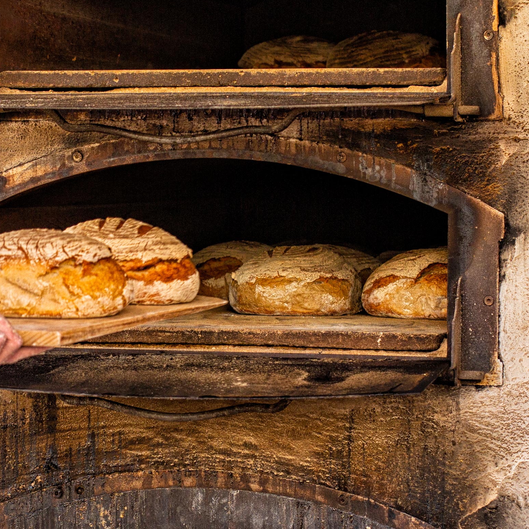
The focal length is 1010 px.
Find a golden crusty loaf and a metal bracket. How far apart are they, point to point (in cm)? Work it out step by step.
Golden crusty loaf: at (40, 276), depth: about 149.2 cm
Metal bracket: at (175, 138), depth: about 170.6 cm
Offset across the image: about 29.7 cm
Depth offset = 170.6 - 149.2 = 21.4 cm
Straight-line distance = sqrt(offset across the image^2 + depth offset^2) = sqrt(29.7^2 + 21.4^2) = 36.6 cm
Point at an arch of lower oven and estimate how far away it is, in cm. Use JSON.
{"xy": [314, 156], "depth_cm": 172.4}
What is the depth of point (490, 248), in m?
1.666
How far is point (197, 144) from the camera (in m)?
1.746
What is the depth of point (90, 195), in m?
2.005
